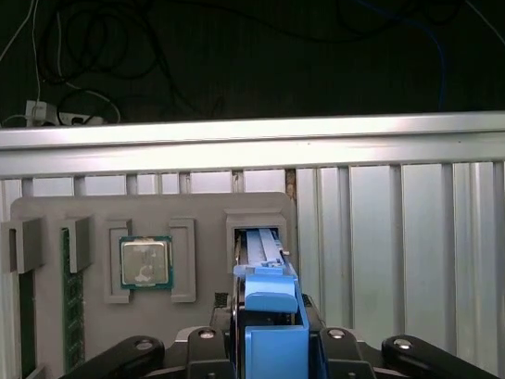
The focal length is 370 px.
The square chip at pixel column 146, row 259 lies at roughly 25.6 cm from the camera.
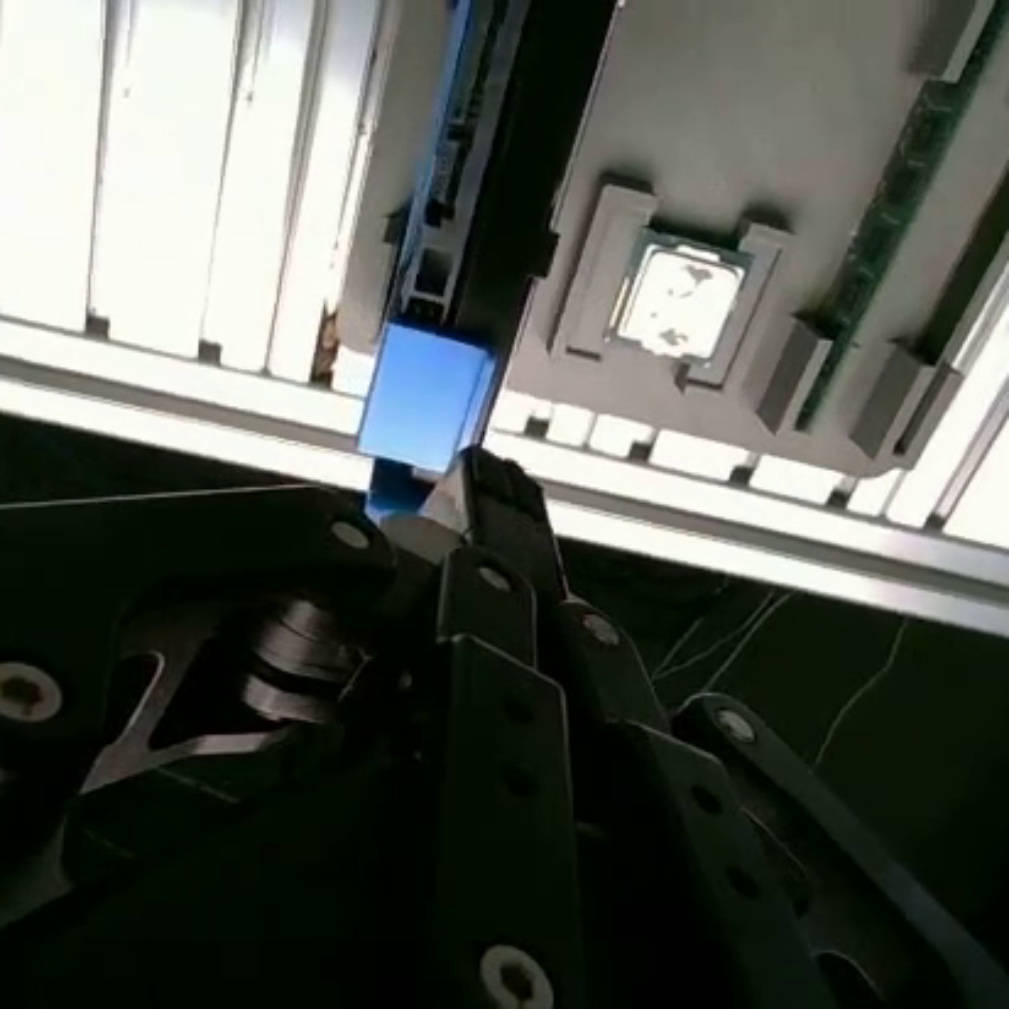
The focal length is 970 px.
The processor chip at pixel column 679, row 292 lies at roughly 30.8 cm from the camera.
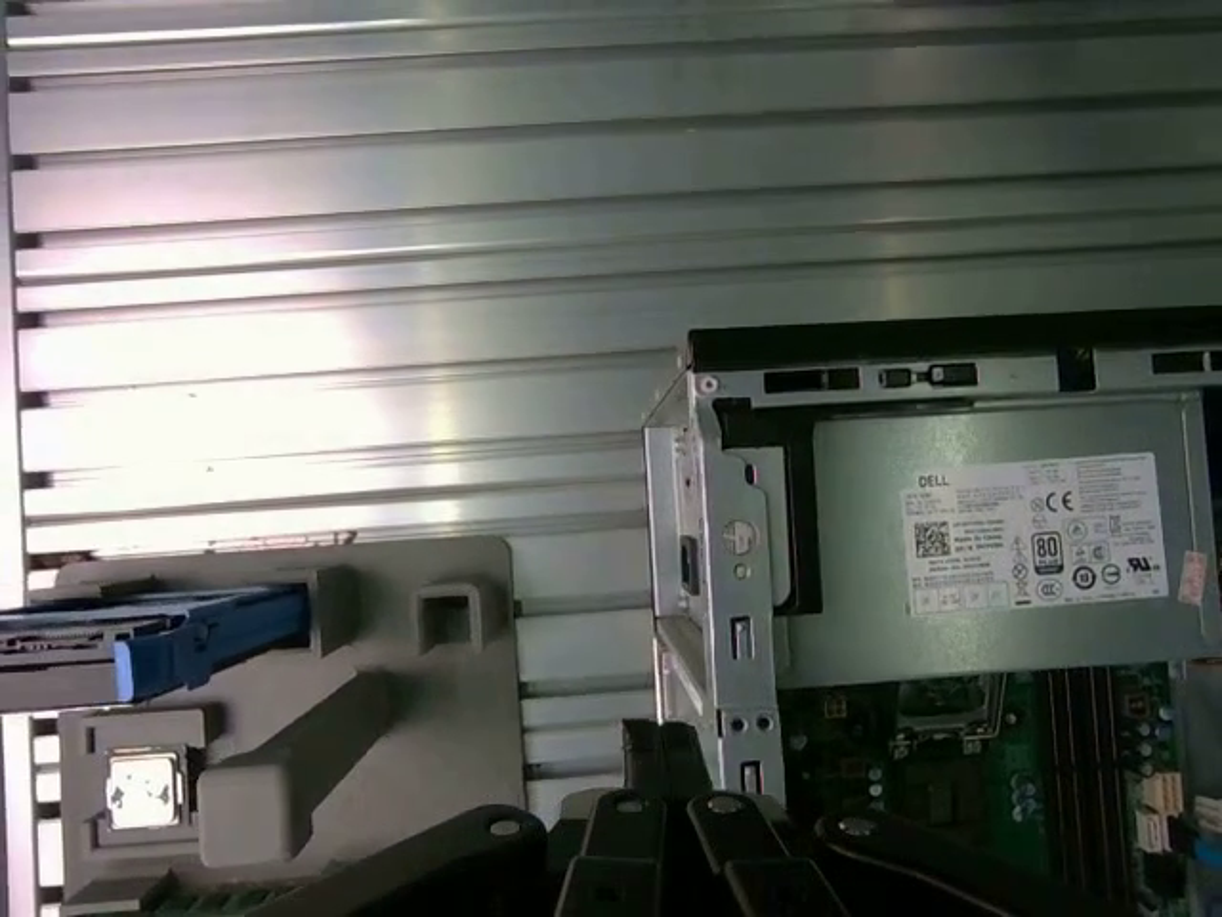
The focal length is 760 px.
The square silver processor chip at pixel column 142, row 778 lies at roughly 34.1 cm from the camera.
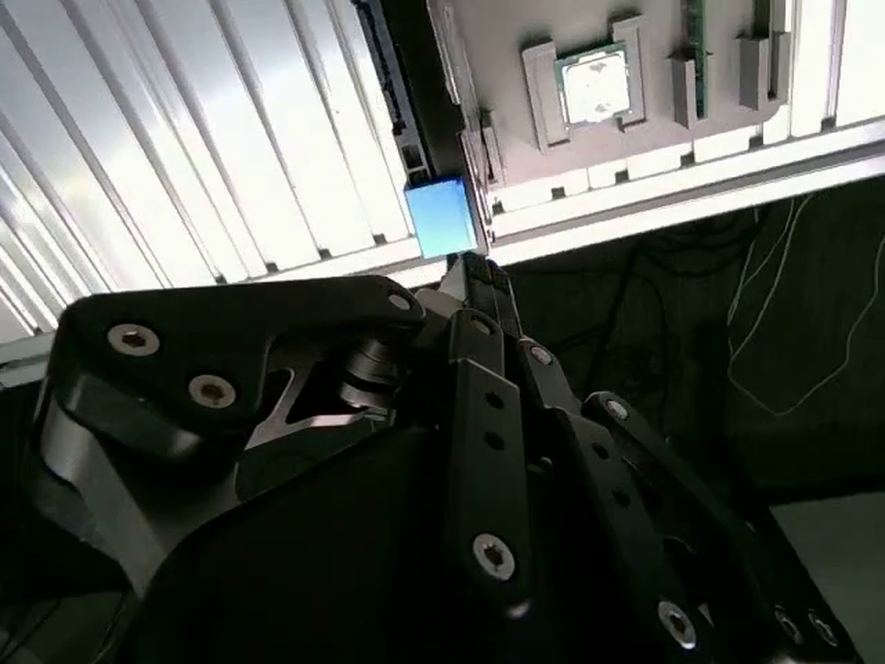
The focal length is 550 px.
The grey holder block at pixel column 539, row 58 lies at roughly 28.9 cm from the camera.
